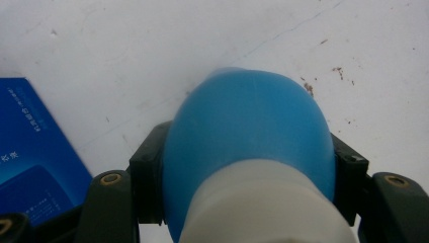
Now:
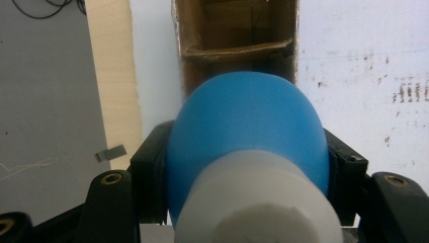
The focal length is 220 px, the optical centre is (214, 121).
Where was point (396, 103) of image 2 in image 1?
hidden
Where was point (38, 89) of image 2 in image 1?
out of view
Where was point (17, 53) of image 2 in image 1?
out of view
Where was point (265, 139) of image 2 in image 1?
moved
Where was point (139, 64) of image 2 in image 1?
out of view
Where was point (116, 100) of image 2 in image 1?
out of view
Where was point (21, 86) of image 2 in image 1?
out of view
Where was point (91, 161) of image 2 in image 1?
out of view
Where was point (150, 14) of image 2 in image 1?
out of view
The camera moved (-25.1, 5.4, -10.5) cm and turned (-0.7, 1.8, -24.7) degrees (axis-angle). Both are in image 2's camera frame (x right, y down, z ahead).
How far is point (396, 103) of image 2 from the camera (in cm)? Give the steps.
Match in image 1: hidden, so can't triangulate
Estimated depth ≈ 34.3 cm
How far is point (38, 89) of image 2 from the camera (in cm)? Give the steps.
Match in image 1: out of view, so can't triangulate
Estimated depth ≈ 110.0 cm
